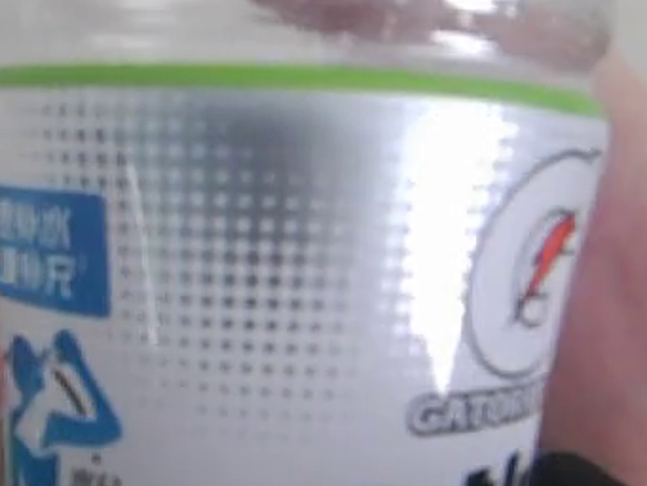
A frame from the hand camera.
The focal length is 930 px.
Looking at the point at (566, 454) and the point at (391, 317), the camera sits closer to the point at (391, 317).
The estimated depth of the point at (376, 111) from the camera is eight centimetres.
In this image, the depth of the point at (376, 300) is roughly eight centimetres.
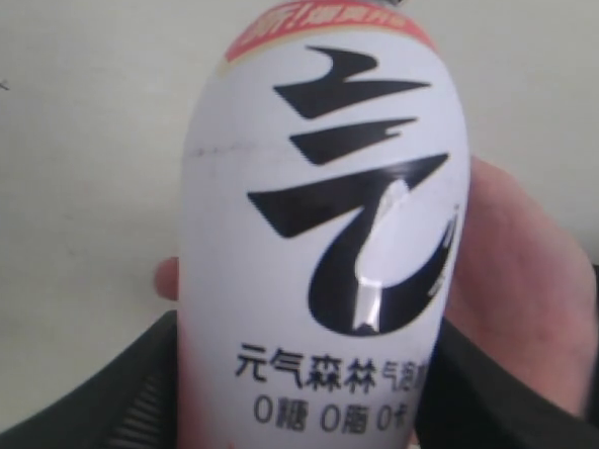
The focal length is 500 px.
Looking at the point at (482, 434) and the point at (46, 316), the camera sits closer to the point at (482, 434).
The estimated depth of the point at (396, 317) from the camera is eight centimetres.
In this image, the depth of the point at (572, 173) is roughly twenty-nine centimetres.
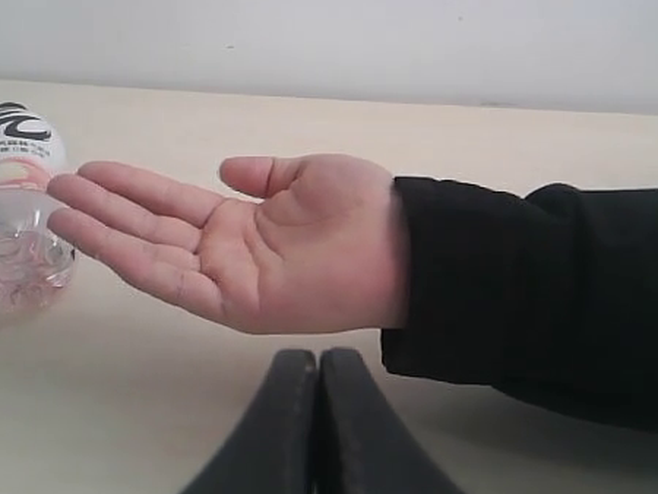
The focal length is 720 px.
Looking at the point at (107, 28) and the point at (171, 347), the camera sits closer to the point at (171, 347).
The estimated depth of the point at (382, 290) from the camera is twenty-seven centimetres.
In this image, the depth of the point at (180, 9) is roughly sixty-four centimetres.
